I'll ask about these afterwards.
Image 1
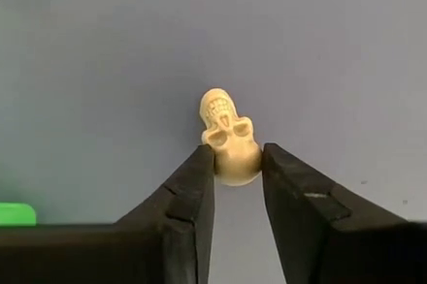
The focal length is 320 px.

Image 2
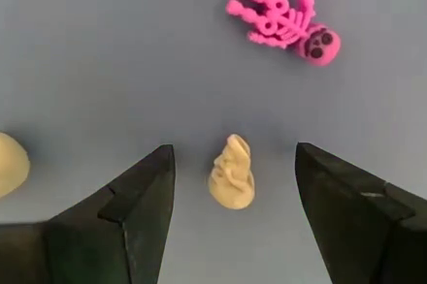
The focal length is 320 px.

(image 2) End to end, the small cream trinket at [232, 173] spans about 0.025m.
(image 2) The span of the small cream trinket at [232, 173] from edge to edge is 0.013m.
